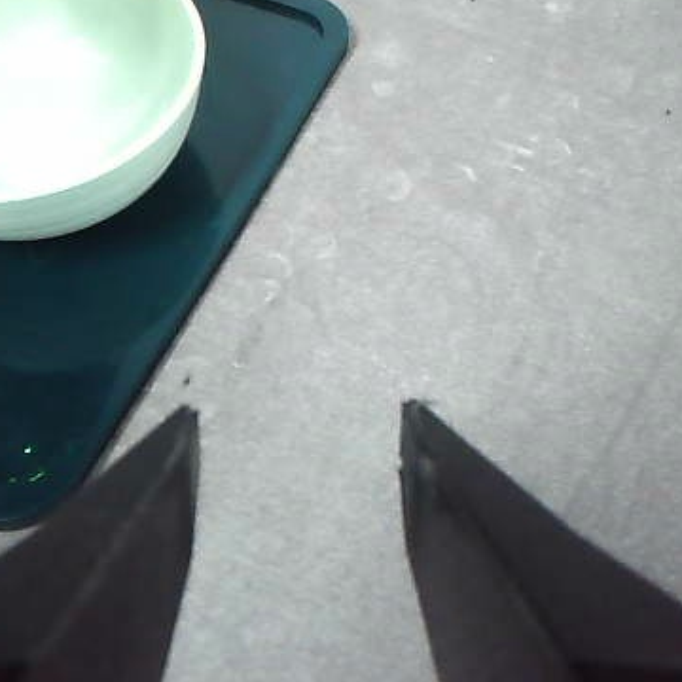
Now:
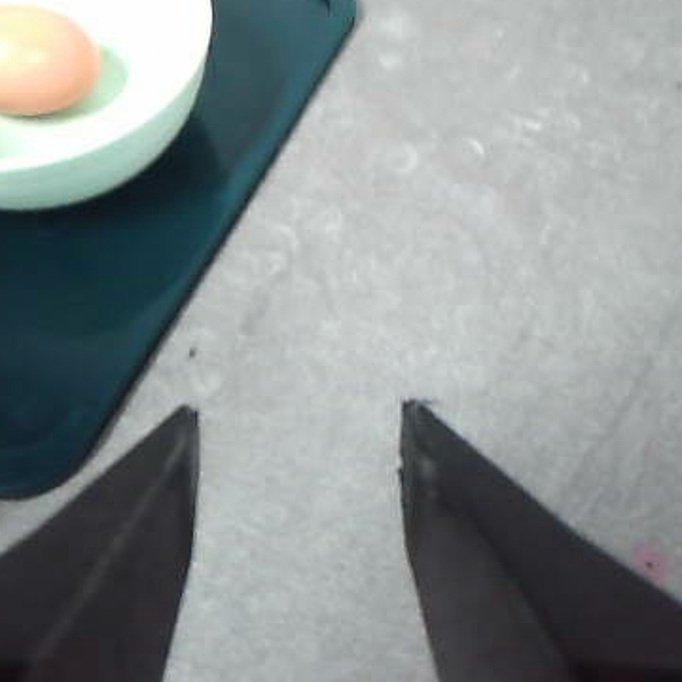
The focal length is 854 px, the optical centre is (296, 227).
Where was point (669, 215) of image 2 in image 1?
[660, 241]
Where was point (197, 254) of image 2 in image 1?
[192, 282]
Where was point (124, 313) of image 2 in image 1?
[118, 342]
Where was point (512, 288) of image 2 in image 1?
[504, 315]
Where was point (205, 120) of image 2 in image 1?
[199, 149]
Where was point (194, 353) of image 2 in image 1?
[188, 381]
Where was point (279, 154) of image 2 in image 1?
[273, 181]
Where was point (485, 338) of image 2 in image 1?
[478, 365]
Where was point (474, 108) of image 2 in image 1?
[466, 135]
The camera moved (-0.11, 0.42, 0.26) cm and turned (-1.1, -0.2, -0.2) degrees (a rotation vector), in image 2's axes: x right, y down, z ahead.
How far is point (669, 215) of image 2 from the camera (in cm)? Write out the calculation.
In image 1: (660, 241)
Lens distortion: small
With the camera's turn undone = (660, 241) rotated by (1.1, 0.2, 0.2) degrees = (663, 226)
Disparity in y = 226 - 215 = 11 px
Pixels from centre = 226 - 227 = -1 px
Depth = (focal length * move down - pixels from centre * move ahead) / disparity = (854 * 0.42 - (-1) * 0.26) / 11 = (358.68 - (-0.26)) / 11 = 358.94 / 11 = 32.6 cm
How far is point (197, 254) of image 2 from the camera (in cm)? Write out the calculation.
In image 1: (192, 282)
Lens distortion: small
With the camera's turn undone = (192, 282) rotated by (1.1, 0.2, 0.2) degrees = (195, 265)
Disparity in y = 265 - 254 = 11 px
Pixels from centre = 265 - 227 = 38 px
Depth = (focal length * move down - pixels from centre * move ahead) / disparity = (854 * 0.42 - 38 * 0.26) / 11 = (358.68 - 9.88) / 11 = 348.8 / 11 = 31.7 cm
